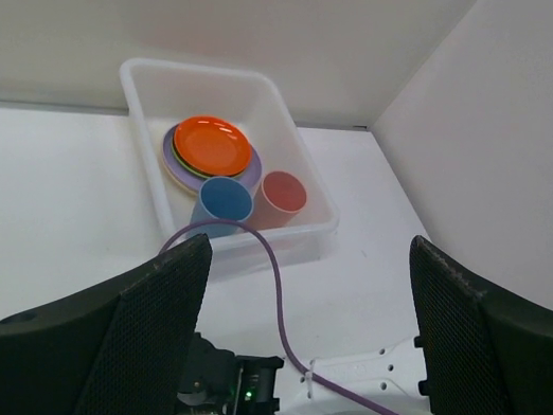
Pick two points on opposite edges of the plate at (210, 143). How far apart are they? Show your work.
Physical span ≈ 15.1 cm
Opposite edges: (174, 143), (250, 147)
Span in the image = √((250 − 174)² + (147 − 143)²) = 76 px
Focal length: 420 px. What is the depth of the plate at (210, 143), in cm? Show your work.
Distance from the camera = focal length × physical span ÷ span in the image = 420 × 15.1 ÷ 76 = 83.4 cm
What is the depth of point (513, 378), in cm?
6.7
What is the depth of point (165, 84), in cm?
78.0
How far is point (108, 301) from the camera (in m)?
0.086
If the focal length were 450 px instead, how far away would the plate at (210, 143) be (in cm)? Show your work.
Distance from the camera = focal length × physical span ÷ span in the image = 450 × 15.1 ÷ 76 = 89.4 cm
